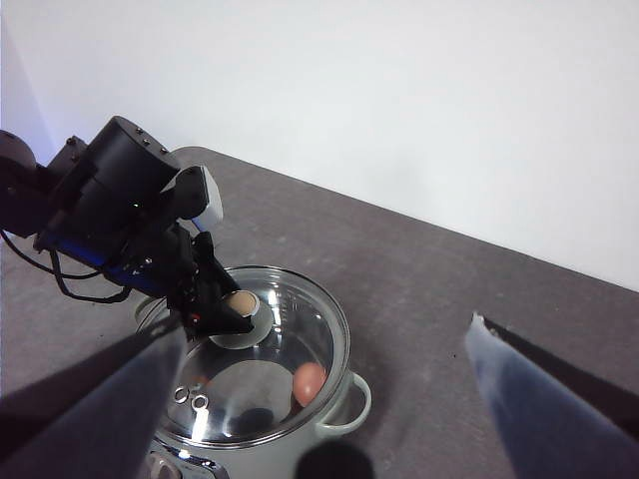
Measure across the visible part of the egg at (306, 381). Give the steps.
Actual span ≈ 4.6 cm
Endpoints: (293, 395), (321, 367)
Span in the image = √((321 − 293)² + (395 − 367)²) = 40 px
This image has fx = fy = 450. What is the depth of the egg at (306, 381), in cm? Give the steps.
Depth = focal length × actual span ÷ span in the image = 450 × 4.6 ÷ 40 = 51.8 cm
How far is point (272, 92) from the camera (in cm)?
91.5
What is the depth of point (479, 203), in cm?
82.7
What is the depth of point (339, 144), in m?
0.91
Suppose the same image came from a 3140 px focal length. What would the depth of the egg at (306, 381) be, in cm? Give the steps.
Depth = focal length × actual span ÷ span in the image = 3140 × 4.6 ÷ 40 = 361.1 cm
